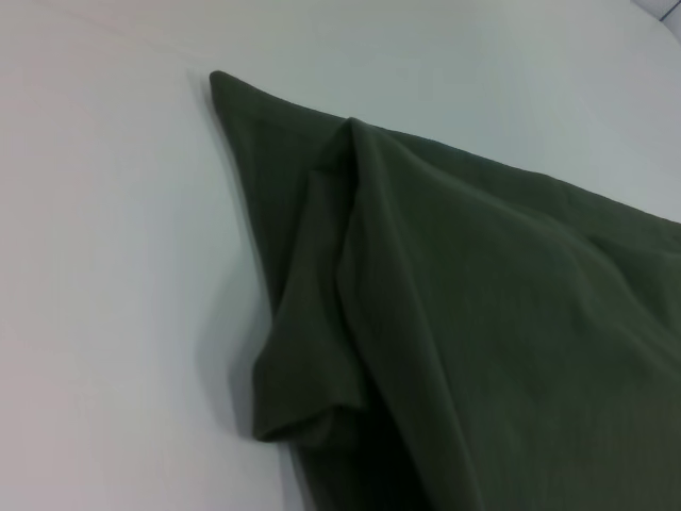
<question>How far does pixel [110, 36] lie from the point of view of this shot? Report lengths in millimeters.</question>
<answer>Approx. 281 millimeters</answer>
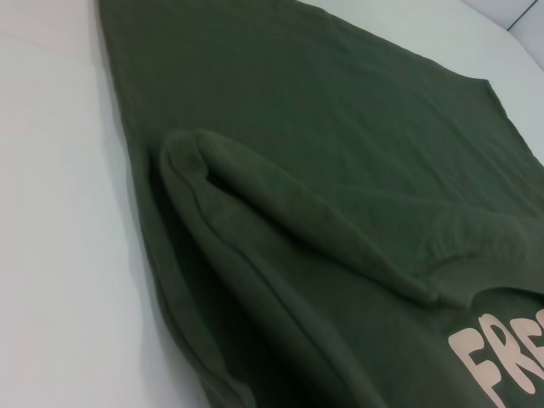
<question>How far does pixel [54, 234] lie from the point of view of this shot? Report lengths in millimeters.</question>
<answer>Approx. 203 millimeters</answer>
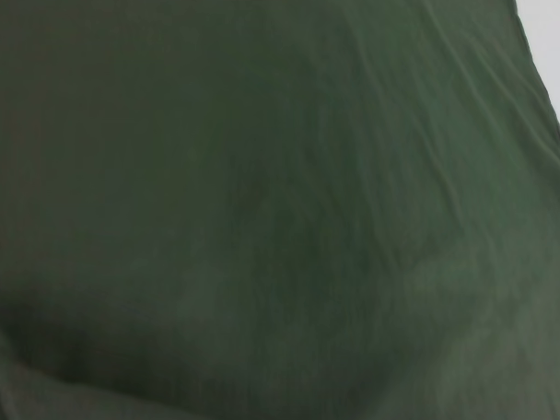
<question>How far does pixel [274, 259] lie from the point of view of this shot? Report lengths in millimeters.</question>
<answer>Approx. 286 millimeters</answer>
